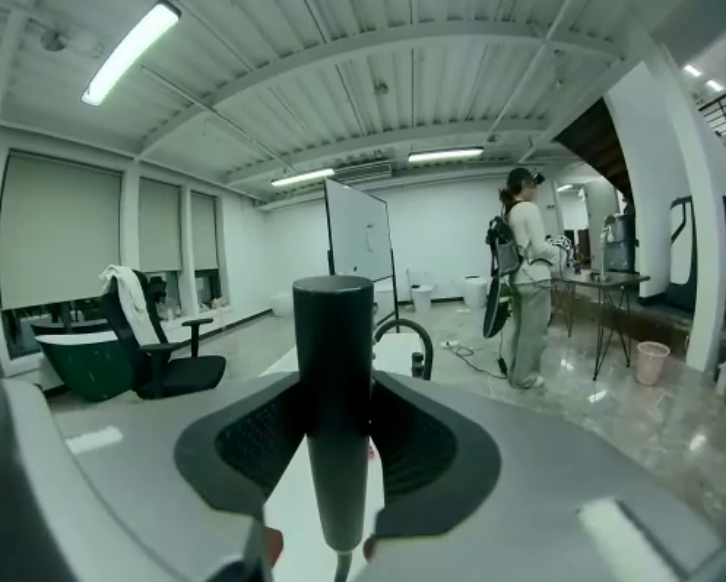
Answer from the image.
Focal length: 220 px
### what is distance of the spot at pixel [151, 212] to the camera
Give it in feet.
7.5

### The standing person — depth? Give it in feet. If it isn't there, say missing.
4.5

